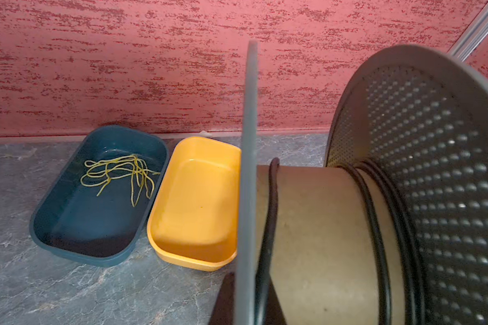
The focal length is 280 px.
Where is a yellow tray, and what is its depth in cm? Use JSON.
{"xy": [192, 225], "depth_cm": 54.9}
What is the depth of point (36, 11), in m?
0.436
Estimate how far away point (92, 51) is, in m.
0.502
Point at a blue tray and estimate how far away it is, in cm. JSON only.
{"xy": [87, 227], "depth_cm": 49.7}
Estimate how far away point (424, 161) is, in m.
0.106
